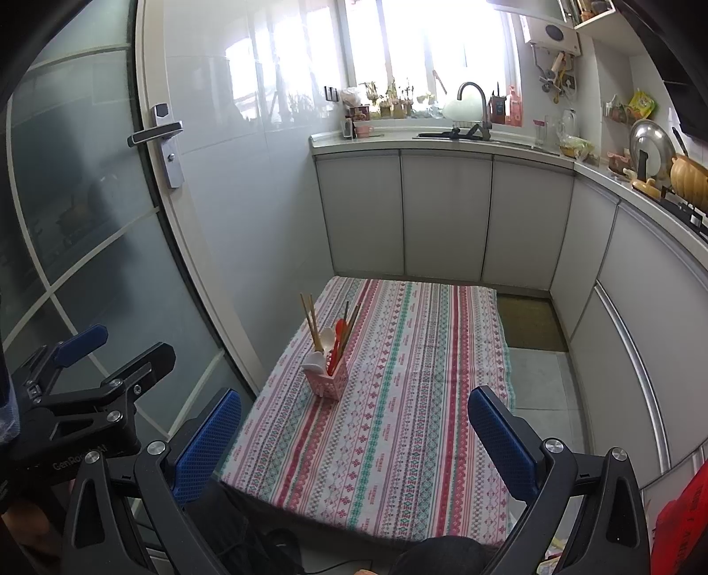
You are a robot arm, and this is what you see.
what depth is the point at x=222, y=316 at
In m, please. about 0.591m
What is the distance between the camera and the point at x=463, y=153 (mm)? about 951mm
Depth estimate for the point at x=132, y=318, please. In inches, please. about 14.6in
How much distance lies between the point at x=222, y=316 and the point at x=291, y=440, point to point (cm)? about 32.7cm
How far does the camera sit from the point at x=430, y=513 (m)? about 0.397m
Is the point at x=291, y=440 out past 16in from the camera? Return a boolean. true
